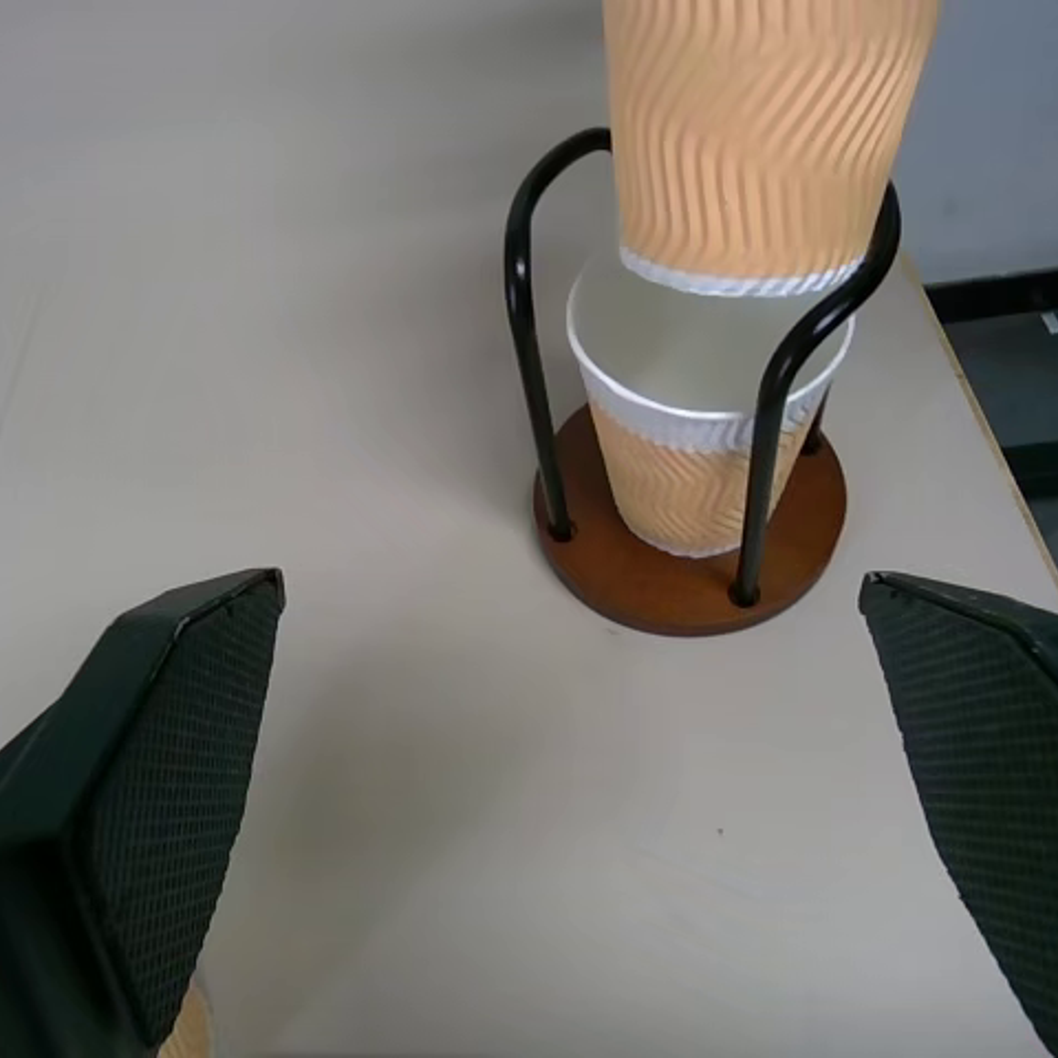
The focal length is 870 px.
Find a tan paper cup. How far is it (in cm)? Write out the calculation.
Location: (759, 111)
Edge pixels: (613, 147), (898, 147)
Size in the image = 898 - 613 = 285 px
Real size ≈ 5.6 cm
Distance from the camera = focal length · real size / size in the image = 870 · 5.6 / 285 = 17.1 cm
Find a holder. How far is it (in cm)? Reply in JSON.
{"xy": [646, 589], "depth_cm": 28.5}
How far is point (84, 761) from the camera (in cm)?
6.2
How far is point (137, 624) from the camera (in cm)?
7.8
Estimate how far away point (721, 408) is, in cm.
23.1
